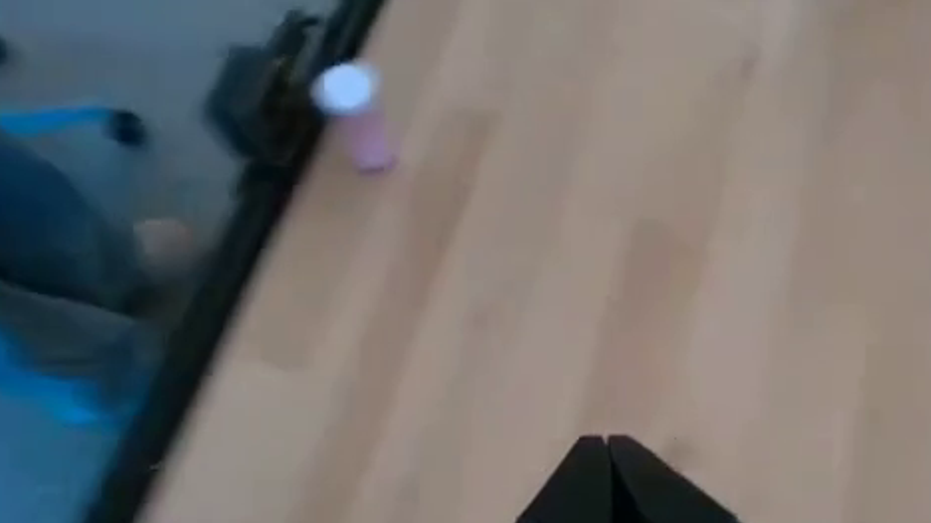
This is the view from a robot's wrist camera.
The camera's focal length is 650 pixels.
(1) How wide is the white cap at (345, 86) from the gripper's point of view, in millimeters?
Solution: I'd estimate 32 mm.
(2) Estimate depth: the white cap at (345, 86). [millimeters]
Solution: 317 mm, roughly.
